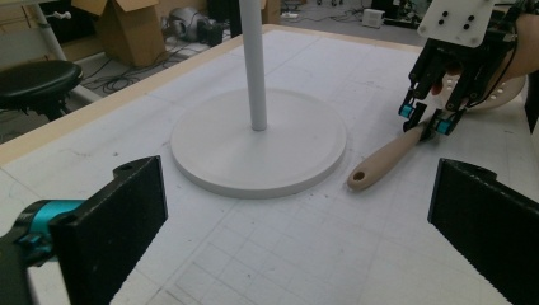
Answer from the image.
Input: How far should the jaws open to grab the wooden handle, in inches? Answer in a sentence.
Output: A grasp on the wooden handle requires a jaw opening of about 1 inch.
Input: Estimate the distance from the camera to the wooden handle. Use inches. Answer in a sentence.
Output: The camera's distance to the wooden handle comes out to 11 inches.
